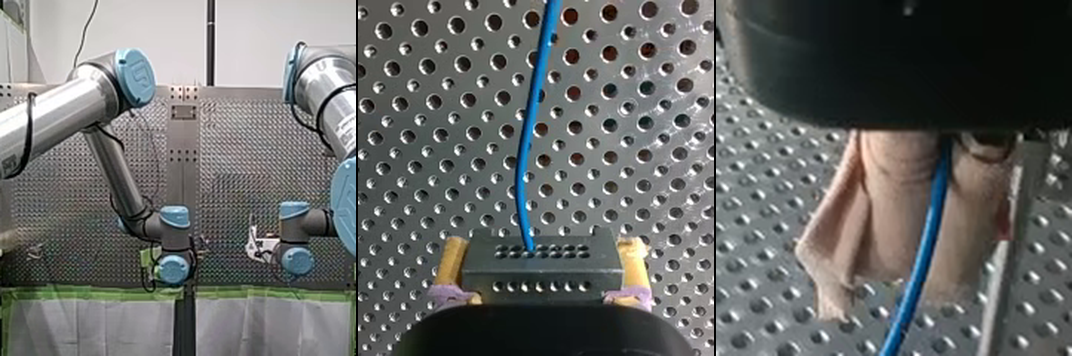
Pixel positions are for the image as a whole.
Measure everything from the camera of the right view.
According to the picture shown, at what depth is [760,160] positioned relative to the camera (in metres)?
0.417

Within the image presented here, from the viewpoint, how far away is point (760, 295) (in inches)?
13.19

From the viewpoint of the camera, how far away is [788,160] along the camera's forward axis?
0.415 metres

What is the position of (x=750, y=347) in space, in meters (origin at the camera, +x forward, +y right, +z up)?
(0.312, -0.058, -0.069)

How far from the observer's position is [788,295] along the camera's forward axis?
339mm

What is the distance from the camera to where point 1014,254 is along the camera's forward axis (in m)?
0.249

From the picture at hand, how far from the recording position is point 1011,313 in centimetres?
33.1

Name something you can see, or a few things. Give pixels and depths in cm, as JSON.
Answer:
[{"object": "slim metal post", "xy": [999, 295], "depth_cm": 26.1}]

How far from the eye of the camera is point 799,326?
32.2 cm

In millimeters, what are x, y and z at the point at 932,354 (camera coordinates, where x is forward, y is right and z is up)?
(312, 15, -71)

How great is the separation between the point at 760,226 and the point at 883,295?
74 millimetres

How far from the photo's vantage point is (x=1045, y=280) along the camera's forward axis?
1.139 feet

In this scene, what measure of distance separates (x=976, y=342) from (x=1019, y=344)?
19mm
